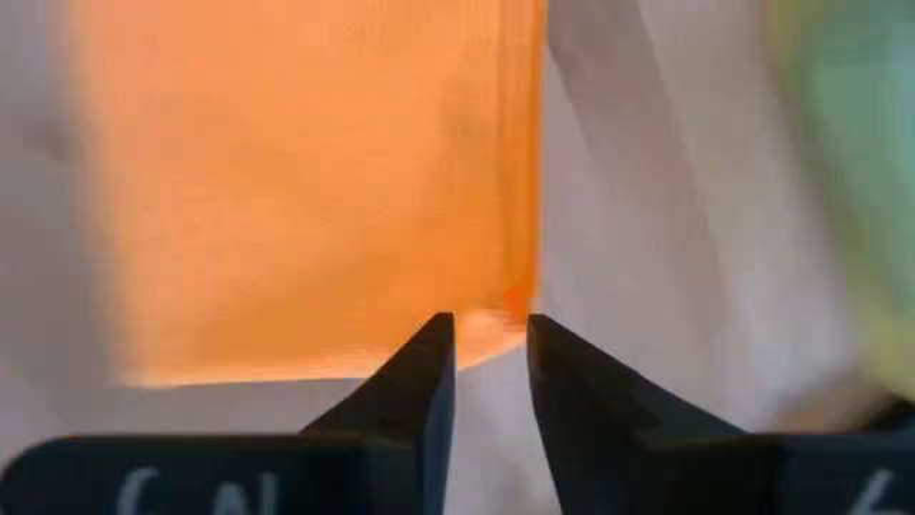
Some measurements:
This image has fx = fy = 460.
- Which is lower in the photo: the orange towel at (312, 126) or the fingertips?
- The fingertips.
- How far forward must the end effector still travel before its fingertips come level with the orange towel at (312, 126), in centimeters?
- 8.3 cm.
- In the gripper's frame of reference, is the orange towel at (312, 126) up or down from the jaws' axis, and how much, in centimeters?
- 4.2 cm up.
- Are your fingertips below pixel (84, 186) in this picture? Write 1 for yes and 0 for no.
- 1.
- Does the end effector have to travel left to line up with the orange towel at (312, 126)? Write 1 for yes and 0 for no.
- 1
